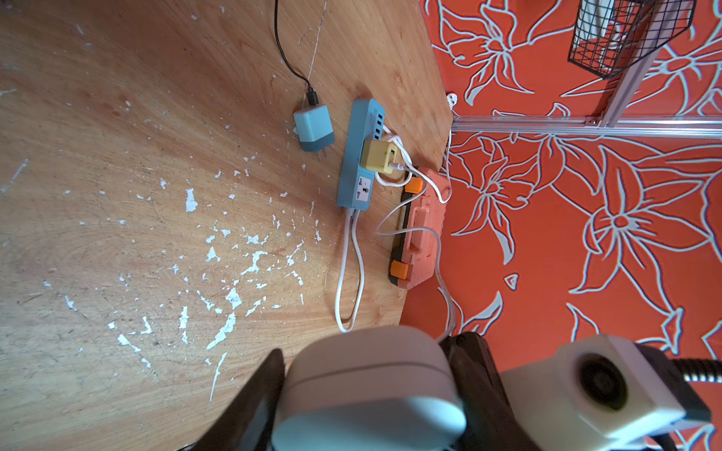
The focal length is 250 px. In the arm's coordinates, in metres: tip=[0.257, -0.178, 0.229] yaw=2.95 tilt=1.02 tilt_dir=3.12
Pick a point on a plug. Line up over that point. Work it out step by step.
Plug: at (379, 152)
Going straight down, the gripper lands at: (140, 239)
Gap right in the picture ~ 0.264 m
Gap up in the picture ~ 0.044 m
Picture right, in the arm's axes = (cos(yaw), sin(yaw)) = (cos(2.95), sin(2.95)) = (-0.982, 0.190)
Picture up, in the arm's axes = (-sin(yaw), cos(yaw)) = (-0.190, -0.982)
Move = gap right * picture right + gap up * picture up = 0.264 * (-0.982, 0.190) + 0.044 * (-0.190, -0.982) = (-0.268, 0.007) m
New position = tip + move = (0.257, -0.178) + (-0.268, 0.007) = (-0.011, -0.171) m
Length of the move = sqrt((-0.268)**2 + 0.007**2) = 0.268 m
Lined up before the move (within 0.02 m)? 0.268 >= 0.02, so no
